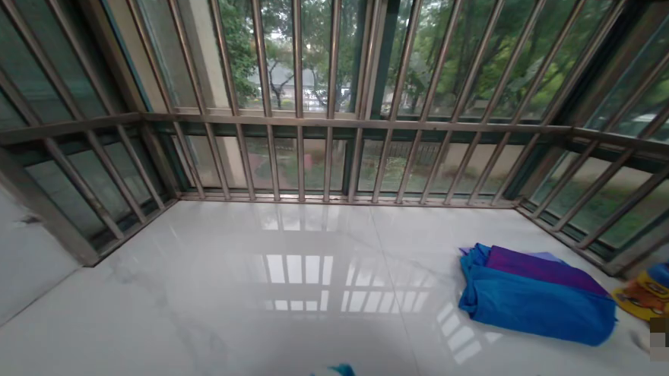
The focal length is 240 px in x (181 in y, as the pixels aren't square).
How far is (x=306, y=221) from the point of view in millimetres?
1080

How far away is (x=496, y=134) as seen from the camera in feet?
2.640

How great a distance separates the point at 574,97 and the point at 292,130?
0.986 m

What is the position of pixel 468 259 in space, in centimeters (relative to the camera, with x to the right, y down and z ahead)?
(36.6, 25.8, 64.9)

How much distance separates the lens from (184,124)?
827 mm

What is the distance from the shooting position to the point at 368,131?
0.816 meters

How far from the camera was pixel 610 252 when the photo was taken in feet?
2.370

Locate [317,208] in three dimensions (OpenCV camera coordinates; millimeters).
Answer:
(-76, 118, 1020)

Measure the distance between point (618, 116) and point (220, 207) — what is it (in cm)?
138.4

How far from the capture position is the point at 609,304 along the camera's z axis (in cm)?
46.9

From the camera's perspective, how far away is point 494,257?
1.987 ft

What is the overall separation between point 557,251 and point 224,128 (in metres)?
1.296

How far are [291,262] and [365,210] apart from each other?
0.612 m

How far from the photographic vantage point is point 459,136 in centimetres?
82.3

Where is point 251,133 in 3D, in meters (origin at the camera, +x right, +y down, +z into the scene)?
(-0.294, -0.253, 0.833)

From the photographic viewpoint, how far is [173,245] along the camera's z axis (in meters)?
1.020

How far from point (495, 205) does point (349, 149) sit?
0.712 m
